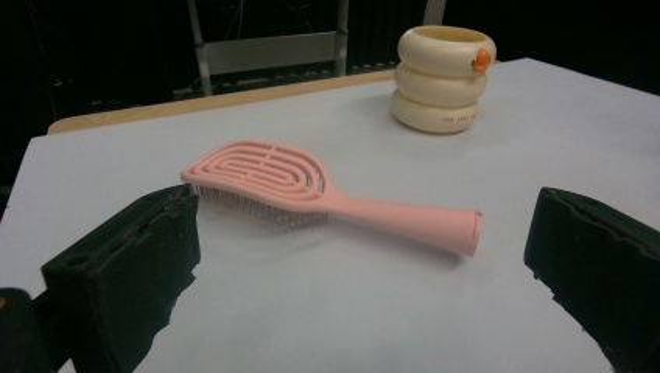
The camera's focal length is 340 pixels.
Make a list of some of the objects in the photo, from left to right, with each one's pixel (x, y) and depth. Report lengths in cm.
gray metal chair: [242, 55], 172.0 cm
pink hair brush: [277, 184], 24.7 cm
cream ceramic cup: [453, 52], 33.0 cm

